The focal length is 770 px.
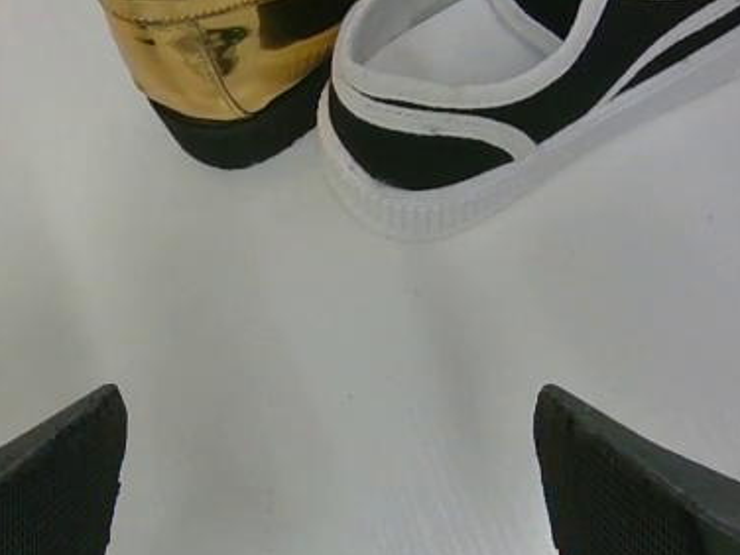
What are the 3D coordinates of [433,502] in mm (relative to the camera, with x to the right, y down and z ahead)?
(24, 85, 288)

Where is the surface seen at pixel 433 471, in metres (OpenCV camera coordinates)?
(0.024, 0.073, 0.291)

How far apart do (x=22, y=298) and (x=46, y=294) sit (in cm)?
1.1

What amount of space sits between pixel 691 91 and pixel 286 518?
0.746ft

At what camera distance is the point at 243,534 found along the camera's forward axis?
11.58 inches

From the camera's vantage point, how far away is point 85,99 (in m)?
0.347

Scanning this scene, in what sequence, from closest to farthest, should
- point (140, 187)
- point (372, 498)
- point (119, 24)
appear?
1. point (119, 24)
2. point (372, 498)
3. point (140, 187)

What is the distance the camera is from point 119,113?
1.126 ft

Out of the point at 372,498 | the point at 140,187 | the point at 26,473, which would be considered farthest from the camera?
the point at 140,187

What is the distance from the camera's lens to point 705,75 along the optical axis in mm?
296

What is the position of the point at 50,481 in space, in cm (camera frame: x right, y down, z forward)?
(-4.6, 3.0, 10.8)

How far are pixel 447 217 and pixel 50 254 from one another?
0.175 meters

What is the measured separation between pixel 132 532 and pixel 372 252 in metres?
0.148

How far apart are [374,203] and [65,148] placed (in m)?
0.158

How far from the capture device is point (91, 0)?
0.359m

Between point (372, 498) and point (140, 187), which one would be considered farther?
point (140, 187)

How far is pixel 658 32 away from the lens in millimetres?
259

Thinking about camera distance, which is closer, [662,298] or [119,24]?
[119,24]

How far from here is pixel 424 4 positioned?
0.280 m

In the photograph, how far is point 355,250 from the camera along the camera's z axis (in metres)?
0.314

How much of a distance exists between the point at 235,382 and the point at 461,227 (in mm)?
109

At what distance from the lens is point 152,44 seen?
25.7cm

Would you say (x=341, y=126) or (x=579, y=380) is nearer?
(x=341, y=126)
